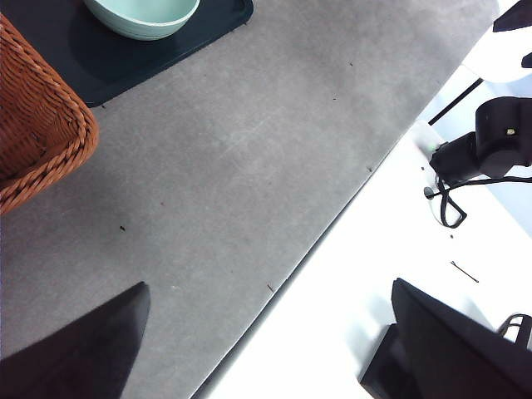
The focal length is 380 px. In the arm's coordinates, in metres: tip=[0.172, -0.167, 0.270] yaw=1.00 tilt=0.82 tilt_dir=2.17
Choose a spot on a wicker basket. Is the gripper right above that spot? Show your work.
Wicker basket: pixel (48, 129)
Going straight down, the gripper lands at: (166, 329)
Error right in the picture ~ -0.117 m
Error up in the picture ~ 0.155 m
Picture right, in the arm's axes = (cos(yaw), sin(yaw)) = (cos(1.00), sin(1.00)) = (0.540, 0.841)
Picture up, in the arm's axes = (-sin(yaw), cos(yaw)) = (-0.841, 0.540)
Move = error right * picture right + error up * picture up = -0.117 * (0.540, 0.841) + 0.155 * (-0.841, 0.540) = (-0.194, -0.015) m
New position = tip + move = (0.172, -0.167) + (-0.194, -0.015) = (-0.022, -0.182) m
Distance to move = sqrt((-0.194)**2 + (-0.015)**2) = 0.195 m
Lined up (within 0.02 m)? 0.195 >= 0.02, so no
